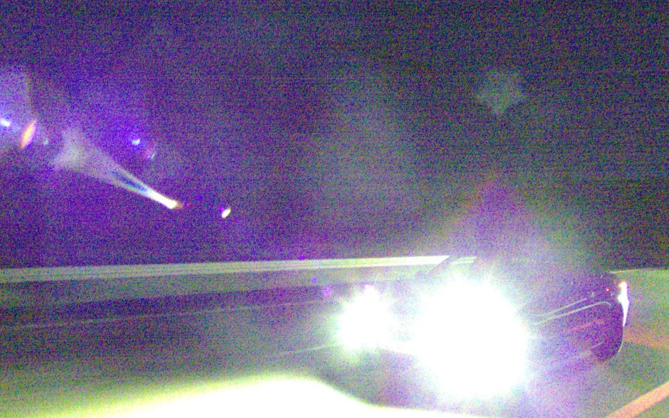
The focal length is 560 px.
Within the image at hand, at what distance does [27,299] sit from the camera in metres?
12.1

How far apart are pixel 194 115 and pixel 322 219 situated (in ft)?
24.1

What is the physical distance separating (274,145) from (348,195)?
5.84 metres

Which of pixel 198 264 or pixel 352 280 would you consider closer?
pixel 198 264

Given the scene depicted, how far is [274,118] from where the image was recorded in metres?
20.5

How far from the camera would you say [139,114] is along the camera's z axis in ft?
56.7

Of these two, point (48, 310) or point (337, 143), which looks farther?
point (337, 143)

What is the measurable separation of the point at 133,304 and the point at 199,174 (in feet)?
24.8

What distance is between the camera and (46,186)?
18466 millimetres

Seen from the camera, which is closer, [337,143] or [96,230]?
[96,230]

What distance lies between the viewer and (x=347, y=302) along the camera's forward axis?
43.0ft

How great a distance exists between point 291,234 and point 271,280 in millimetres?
4314

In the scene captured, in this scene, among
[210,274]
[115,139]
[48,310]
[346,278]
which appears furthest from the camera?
[346,278]

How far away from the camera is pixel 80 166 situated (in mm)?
17378

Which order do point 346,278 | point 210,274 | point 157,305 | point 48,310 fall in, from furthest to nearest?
1. point 346,278
2. point 210,274
3. point 157,305
4. point 48,310

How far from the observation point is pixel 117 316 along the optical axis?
10215mm

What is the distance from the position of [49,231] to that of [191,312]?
7.82 m

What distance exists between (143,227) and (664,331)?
46.2 feet

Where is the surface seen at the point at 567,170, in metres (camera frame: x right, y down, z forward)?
(29.20, -4.58, 76.71)

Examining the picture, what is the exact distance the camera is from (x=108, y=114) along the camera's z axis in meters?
18.3

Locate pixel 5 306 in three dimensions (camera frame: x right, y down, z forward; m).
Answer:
(-7.29, 2.08, 11.59)

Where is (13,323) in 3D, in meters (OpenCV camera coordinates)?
(-5.53, 1.89, 9.00)

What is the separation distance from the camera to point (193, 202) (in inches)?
729
